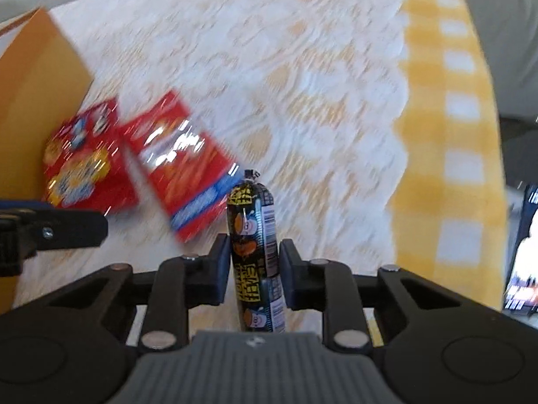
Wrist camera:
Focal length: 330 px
Which half of the photo could be discarded by mistake without losing the phone, right or left? left
Is pulling the red snack packet @ <191, 174> to the right in the photo a way to move it away from the phone? no
